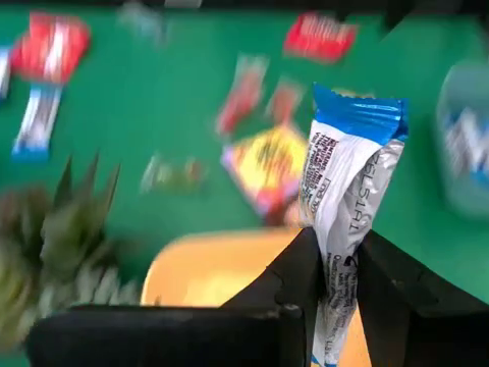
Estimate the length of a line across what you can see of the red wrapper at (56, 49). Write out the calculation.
Physical size ≈ 7.4 cm
Opposite edges: (26, 34), (79, 61)
Size in the image = sqrt((79 - 26)^2 + (61 - 34)^2) = 59 px
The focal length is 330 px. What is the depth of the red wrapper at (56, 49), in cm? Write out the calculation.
Depth = focal length * physical size / size in the image = 330 * 7.4 / 59 = 41.4 cm
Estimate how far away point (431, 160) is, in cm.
35.2
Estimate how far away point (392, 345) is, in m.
0.068
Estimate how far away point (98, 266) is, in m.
0.212
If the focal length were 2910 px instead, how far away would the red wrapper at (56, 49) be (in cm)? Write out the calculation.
Depth = focal length * physical size / size in the image = 2910 * 7.4 / 59 = 365.0 cm
